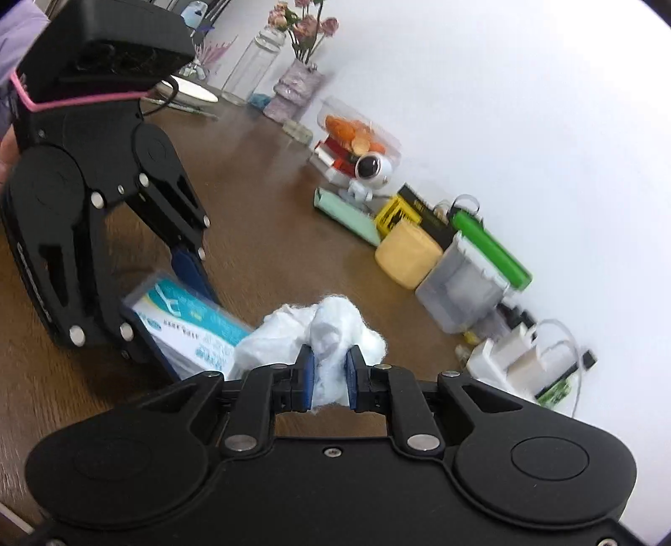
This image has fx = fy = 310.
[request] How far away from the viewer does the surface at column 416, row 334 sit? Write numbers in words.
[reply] thirty-nine centimetres
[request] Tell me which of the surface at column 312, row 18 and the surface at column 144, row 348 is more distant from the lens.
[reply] the surface at column 312, row 18
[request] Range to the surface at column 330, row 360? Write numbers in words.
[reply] thirteen centimetres
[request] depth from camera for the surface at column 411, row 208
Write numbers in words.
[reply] sixty-one centimetres
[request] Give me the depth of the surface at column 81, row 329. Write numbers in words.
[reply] nine centimetres
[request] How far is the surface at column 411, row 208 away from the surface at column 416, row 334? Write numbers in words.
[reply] thirty-one centimetres
